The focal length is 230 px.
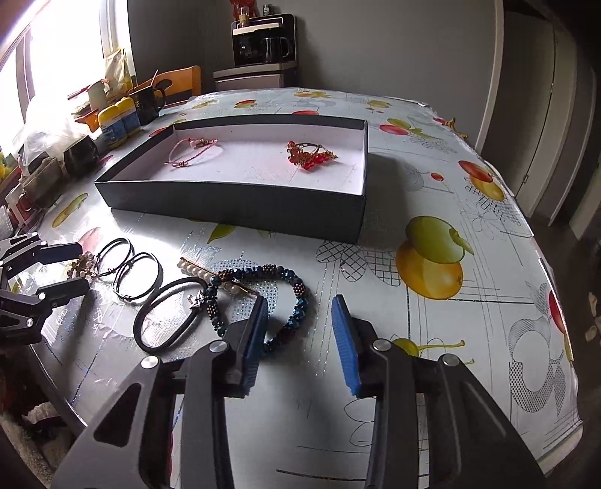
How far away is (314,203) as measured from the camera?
0.143 metres

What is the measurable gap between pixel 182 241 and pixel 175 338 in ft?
0.275

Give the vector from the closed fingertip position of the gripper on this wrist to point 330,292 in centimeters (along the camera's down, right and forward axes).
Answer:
(-0.9, 1.9, 0.7)

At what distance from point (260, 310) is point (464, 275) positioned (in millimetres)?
145

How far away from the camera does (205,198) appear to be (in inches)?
6.43

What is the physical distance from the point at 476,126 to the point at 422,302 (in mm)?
1690

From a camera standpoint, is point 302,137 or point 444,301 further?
point 302,137

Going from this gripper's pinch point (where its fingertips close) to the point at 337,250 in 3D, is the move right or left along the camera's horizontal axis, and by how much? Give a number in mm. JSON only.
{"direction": "right", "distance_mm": 26}

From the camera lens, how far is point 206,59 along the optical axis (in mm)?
1119

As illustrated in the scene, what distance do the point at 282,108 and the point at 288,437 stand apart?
508 millimetres

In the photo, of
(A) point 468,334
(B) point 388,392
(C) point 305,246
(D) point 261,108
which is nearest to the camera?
(B) point 388,392

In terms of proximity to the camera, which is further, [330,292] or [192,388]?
[330,292]

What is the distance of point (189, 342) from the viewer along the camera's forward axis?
115mm

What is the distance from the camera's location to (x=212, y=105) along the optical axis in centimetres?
51.5

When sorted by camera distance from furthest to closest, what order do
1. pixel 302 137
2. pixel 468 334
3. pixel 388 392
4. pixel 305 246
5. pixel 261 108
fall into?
pixel 261 108, pixel 302 137, pixel 305 246, pixel 468 334, pixel 388 392

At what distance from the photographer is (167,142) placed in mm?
290

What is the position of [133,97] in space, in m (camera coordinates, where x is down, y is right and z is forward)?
(-0.428, -0.471, 0.428)

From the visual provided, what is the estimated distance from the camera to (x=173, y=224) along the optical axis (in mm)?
186

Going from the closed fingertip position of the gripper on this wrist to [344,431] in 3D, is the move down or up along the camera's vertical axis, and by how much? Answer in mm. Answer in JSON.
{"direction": "down", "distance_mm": 51}

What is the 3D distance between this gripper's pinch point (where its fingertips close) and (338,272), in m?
0.036

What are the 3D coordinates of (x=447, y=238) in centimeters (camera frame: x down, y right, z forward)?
(-0.7, 12.4, 16.2)

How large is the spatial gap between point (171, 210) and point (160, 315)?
0.100 m

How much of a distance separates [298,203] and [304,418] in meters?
0.124

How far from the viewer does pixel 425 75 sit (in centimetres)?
95.2

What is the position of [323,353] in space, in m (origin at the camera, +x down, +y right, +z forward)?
(0.055, 0.014, 0.111)

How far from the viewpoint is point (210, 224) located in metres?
0.183
